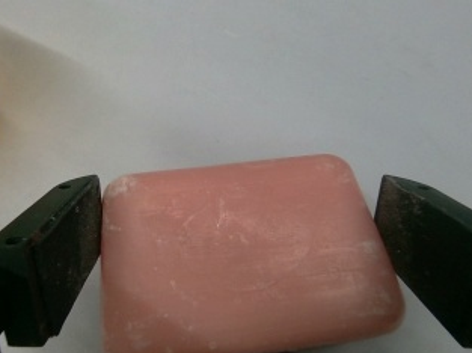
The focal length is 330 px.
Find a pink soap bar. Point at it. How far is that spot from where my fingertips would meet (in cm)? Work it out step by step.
Where the fingertips would meet: at (236, 199), depth ≈ 11.2 cm
Pink soap bar: at (248, 272), depth ≈ 7.7 cm
Forward = object depth - fingertip depth = 7.7 - 11.2 = -3.5 cm
Right of the fingertips ≈ 0.0 cm
Down from the fingertips ≈ 1.5 cm
Distance = sqrt(forward^2 + right^2 + down^2) = sqrt((-3.5)^2 + 0.0^2 + 1.5^2) = 3.8 cm
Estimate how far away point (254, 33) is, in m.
0.17
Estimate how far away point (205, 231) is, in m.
0.08
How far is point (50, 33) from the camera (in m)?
0.17
